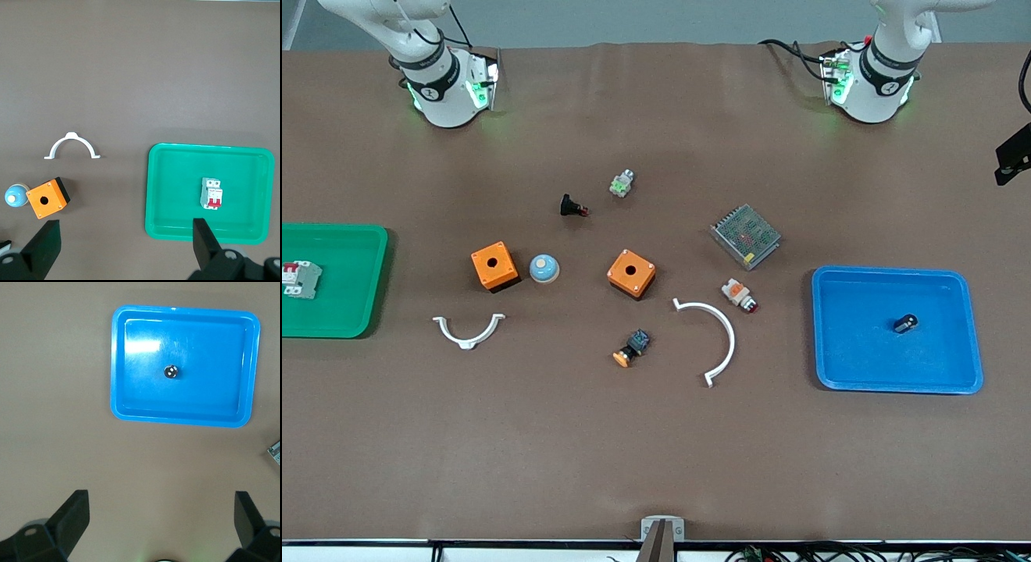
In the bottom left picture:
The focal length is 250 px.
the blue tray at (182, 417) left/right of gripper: Right
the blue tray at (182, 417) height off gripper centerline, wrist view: 8 millimetres up
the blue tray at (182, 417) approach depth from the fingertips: 436 millimetres
